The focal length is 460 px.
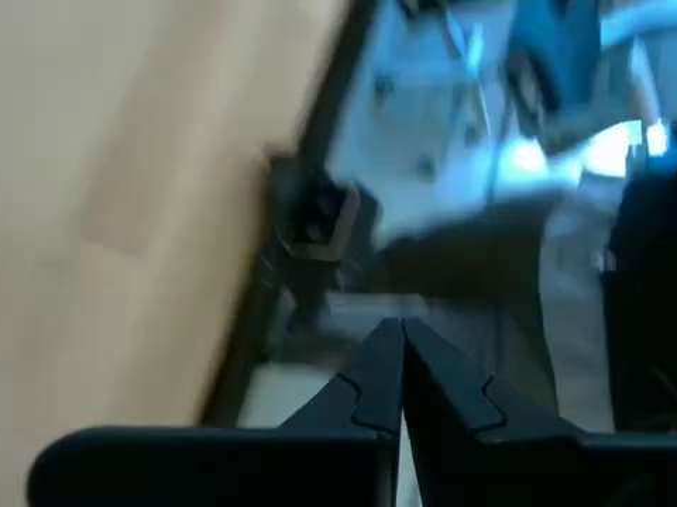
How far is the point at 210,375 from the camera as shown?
247 mm

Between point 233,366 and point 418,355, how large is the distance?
194 millimetres

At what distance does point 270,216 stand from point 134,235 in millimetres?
79

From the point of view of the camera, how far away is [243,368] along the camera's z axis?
10.25 inches

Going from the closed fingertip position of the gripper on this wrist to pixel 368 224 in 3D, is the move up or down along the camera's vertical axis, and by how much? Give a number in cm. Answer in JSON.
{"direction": "up", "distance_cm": 3.6}

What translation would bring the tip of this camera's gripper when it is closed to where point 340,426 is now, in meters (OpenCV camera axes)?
(-0.014, 0.002, -0.051)

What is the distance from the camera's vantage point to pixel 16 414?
0.184m

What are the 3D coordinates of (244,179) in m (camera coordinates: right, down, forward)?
(-0.052, -0.041, 0.257)

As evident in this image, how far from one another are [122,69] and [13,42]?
0.131 feet

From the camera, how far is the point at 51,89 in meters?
0.188

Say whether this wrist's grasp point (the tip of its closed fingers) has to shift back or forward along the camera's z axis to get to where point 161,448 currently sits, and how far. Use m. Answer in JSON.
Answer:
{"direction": "back", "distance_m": 0.074}

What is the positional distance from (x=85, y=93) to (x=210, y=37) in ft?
0.239

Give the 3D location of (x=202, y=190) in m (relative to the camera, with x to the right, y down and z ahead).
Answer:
(-0.070, -0.032, 0.238)

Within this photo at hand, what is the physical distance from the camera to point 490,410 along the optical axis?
0.203 ft

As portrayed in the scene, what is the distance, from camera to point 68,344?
0.645 feet

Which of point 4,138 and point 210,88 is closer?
point 4,138

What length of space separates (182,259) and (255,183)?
0.061 meters

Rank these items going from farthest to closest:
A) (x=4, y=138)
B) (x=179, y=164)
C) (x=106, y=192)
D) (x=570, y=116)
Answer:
1. (x=570, y=116)
2. (x=179, y=164)
3. (x=106, y=192)
4. (x=4, y=138)

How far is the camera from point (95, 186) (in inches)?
7.94

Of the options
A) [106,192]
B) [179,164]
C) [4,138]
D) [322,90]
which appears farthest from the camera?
[322,90]

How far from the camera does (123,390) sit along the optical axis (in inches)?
8.41

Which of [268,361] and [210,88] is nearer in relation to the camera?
[210,88]

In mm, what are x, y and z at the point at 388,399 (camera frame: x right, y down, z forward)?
(7, 21, 66)

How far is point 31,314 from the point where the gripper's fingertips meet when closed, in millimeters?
158

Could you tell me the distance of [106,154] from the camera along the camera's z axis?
0.204m

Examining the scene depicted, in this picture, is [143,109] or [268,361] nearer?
[143,109]

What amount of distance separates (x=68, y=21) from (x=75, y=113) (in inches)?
1.45
